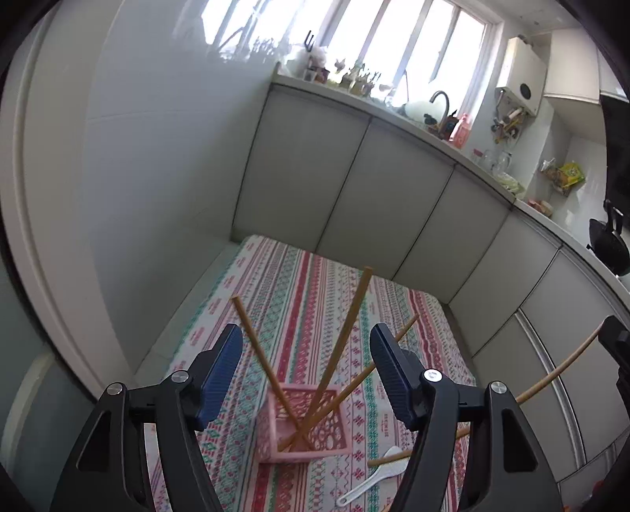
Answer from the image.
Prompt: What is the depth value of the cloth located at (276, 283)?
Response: 496 millimetres

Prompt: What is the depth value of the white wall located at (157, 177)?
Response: 383 millimetres

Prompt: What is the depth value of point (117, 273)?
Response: 350 millimetres

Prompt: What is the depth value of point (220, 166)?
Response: 674 millimetres

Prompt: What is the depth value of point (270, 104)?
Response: 775 millimetres

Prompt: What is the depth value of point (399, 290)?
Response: 640 millimetres

